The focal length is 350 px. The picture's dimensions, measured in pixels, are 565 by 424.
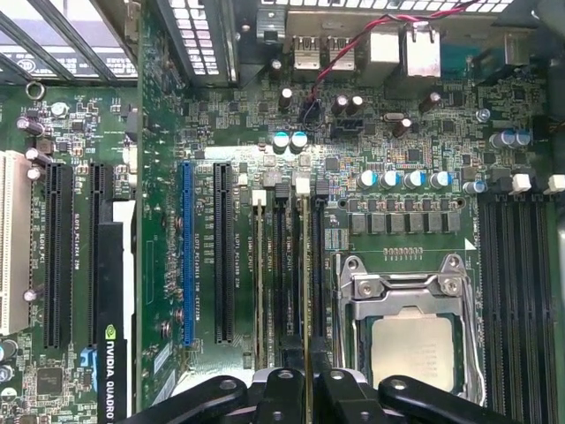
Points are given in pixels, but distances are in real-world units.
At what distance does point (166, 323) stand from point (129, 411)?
1.28 inches

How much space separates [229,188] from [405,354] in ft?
0.406

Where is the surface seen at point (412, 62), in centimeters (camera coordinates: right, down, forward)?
(6.2, -7.3, 16.4)

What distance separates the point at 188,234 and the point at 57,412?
10.9 cm

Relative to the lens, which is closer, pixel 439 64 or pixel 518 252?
pixel 439 64

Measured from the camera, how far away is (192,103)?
0.605ft

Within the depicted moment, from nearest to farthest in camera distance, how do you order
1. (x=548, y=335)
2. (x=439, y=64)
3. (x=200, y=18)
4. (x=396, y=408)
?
(x=396, y=408)
(x=200, y=18)
(x=439, y=64)
(x=548, y=335)

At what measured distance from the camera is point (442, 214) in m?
0.188

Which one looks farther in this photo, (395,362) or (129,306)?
(395,362)

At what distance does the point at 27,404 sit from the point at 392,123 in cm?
23.5

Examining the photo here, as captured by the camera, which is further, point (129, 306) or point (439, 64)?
point (439, 64)

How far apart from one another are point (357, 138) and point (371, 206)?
0.124ft

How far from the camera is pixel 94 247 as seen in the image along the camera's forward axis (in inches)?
6.68

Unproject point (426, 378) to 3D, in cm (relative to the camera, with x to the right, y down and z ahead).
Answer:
(7.5, 8.3, 17.8)

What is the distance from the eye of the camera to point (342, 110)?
186mm

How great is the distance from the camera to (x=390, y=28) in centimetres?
16.4

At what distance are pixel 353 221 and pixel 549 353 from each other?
0.131 m

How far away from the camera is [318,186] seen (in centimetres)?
16.9

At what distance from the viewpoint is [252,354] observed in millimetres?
179

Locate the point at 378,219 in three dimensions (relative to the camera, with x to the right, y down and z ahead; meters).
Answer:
(0.051, 0.001, 0.183)

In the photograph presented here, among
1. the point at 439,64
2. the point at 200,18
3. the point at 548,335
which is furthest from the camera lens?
the point at 548,335

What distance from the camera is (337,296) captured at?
0.591ft

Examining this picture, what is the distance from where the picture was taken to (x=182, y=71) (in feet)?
0.534
